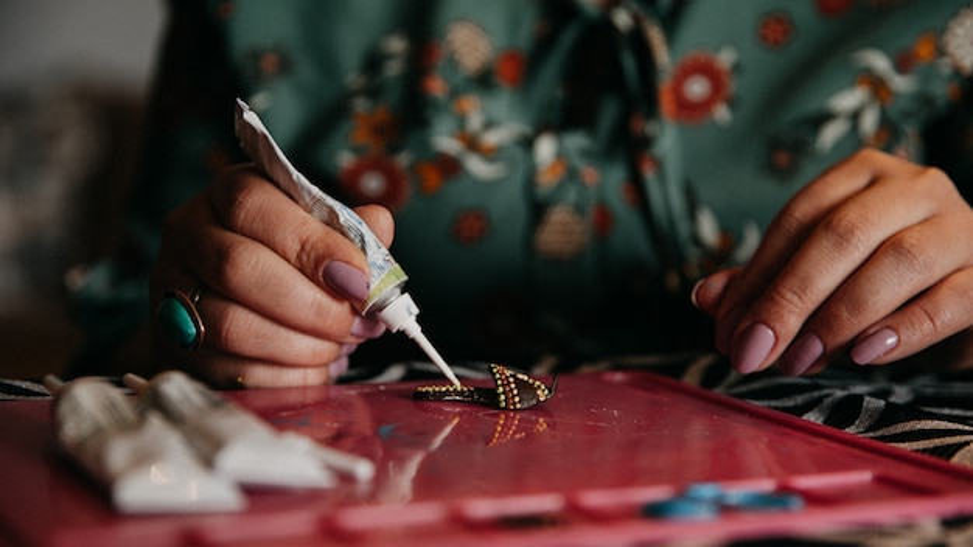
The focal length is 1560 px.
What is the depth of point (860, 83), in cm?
76.9
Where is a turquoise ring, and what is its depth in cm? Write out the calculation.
Location: (181, 319)
Edges: (170, 291), (193, 348)
Span in the image = √((193 − 170)² + (348 − 291)²) = 61 px
Actual span ≈ 2.2 cm
Distance = focal length × actual span ÷ span in the image = 1560 × 2.2 ÷ 61 = 56.3 cm
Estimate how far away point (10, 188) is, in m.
0.820
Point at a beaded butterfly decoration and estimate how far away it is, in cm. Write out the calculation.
Location: (496, 397)
Edges: (412, 393), (555, 387)
Span in the image = √((555 − 412)² + (393 − 387)²) = 143 px
Actual span ≈ 4.9 cm
Distance = focal length × actual span ÷ span in the image = 1560 × 4.9 ÷ 143 = 53.5 cm
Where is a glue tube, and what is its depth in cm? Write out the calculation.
Location: (347, 227)
Edges: (238, 100), (459, 386)
Span in the image = √((459 − 238)² + (386 − 100)²) = 361 px
Actual span ≈ 12.5 cm
Distance = focal length × actual span ÷ span in the image = 1560 × 12.5 ÷ 361 = 54.0 cm
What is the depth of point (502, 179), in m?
0.749
